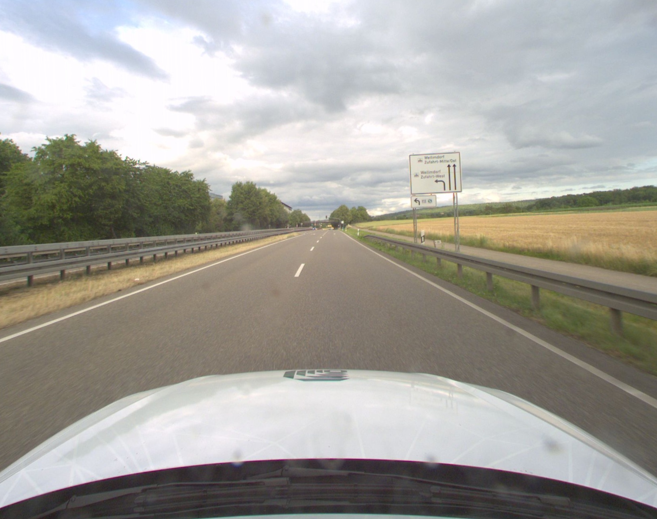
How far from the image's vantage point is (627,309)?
16.7ft

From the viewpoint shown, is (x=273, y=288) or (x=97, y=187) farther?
(x=97, y=187)

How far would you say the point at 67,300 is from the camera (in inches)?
302

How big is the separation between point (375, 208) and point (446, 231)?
2994 cm

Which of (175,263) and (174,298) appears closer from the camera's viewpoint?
(174,298)

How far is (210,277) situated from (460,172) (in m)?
13.4

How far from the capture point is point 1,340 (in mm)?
5226

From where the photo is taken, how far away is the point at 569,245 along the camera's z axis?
70.5 feet

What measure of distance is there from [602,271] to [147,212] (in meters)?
44.1

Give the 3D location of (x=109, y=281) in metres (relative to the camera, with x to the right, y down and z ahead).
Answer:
(-6.08, 0.60, 10.61)

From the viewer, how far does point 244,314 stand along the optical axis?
22.0 feet

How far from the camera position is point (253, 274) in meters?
12.1

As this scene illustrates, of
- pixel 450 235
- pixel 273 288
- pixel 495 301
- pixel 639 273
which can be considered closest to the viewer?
pixel 495 301

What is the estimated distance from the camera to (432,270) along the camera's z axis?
41.1 ft

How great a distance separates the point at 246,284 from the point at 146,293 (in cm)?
238

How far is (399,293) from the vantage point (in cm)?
859

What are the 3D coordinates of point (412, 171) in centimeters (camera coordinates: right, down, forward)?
(416, -433, 1929)

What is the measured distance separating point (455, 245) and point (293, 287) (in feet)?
95.9

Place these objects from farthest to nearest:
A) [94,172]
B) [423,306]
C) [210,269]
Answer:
1. [94,172]
2. [210,269]
3. [423,306]

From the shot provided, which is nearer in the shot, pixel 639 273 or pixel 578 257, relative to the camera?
pixel 639 273

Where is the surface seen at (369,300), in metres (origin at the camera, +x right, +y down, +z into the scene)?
(0.79, 0.77, 7.87)

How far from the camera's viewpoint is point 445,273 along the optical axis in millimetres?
11850

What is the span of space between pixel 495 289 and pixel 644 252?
1300 cm
